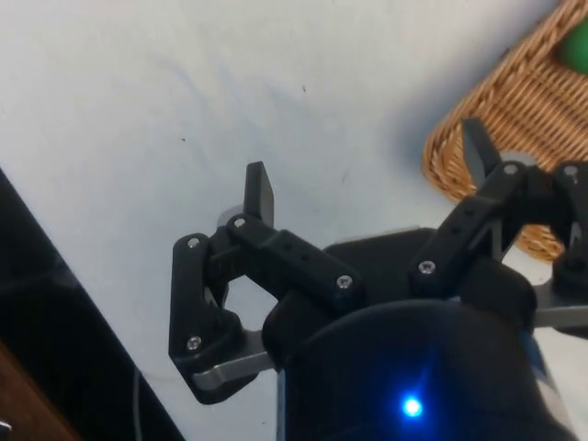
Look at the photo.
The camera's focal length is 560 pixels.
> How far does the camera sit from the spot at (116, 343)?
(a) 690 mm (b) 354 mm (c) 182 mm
a
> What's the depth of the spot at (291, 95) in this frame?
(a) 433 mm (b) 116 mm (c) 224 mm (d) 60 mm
a
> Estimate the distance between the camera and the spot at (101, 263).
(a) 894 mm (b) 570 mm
b
